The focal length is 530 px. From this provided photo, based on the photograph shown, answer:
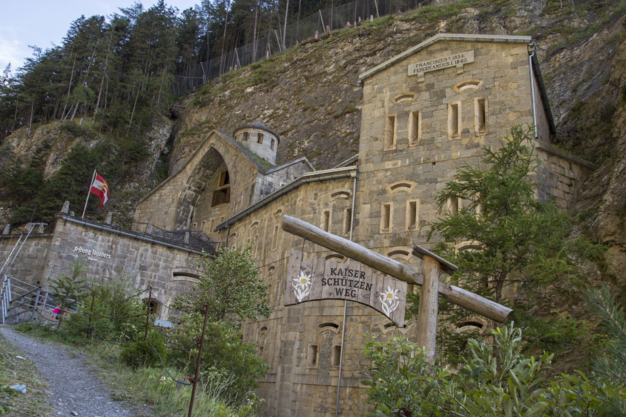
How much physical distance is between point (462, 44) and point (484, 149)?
7534mm

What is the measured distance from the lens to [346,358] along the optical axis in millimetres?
16277

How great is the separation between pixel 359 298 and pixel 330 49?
3756cm

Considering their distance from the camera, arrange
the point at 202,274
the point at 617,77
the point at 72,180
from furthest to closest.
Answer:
the point at 72,180
the point at 202,274
the point at 617,77

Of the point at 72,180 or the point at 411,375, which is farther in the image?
the point at 72,180

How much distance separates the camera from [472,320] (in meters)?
14.3

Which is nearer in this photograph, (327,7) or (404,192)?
(404,192)

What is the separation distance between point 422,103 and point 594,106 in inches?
251

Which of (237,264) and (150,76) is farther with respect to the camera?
(150,76)

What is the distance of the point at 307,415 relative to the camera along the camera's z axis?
1637 cm

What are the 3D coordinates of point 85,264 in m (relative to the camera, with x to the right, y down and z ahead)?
(-9.88, 2.44, 23.00)

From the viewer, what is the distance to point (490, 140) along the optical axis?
54.5ft

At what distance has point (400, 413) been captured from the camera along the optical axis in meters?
5.42

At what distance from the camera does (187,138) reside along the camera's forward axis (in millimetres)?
43928

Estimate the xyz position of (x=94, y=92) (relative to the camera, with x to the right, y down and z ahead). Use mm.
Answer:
(-20383, -10850, 49505)

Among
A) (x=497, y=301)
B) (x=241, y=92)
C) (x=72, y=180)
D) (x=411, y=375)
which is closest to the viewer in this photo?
(x=411, y=375)

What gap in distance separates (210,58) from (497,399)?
58.5m

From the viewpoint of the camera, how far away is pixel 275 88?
41858mm

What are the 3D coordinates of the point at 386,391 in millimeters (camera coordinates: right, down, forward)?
(832, 2068, 5956)

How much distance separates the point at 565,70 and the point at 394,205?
44.4 ft

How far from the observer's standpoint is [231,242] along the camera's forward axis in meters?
25.8

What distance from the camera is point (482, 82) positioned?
17.5m

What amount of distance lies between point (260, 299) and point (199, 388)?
8.73 meters
